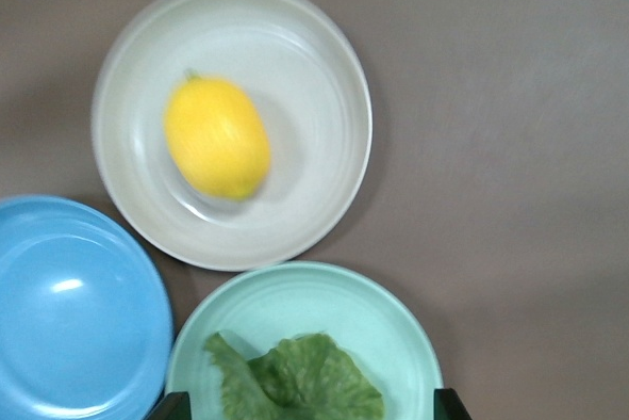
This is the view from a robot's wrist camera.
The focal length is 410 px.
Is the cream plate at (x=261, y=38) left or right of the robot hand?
left
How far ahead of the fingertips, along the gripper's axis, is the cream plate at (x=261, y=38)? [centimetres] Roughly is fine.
15 cm
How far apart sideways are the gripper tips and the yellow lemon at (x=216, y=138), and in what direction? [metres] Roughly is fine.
0.06 m to the left
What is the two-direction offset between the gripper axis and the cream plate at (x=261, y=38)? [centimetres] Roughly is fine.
4 cm to the left / 19 cm up
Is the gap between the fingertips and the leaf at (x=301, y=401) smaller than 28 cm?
yep
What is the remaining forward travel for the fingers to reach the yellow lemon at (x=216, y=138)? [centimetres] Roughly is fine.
9 cm
